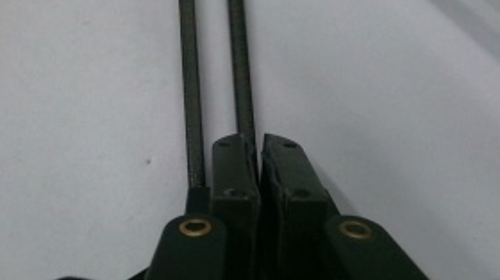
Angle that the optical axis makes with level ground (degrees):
70
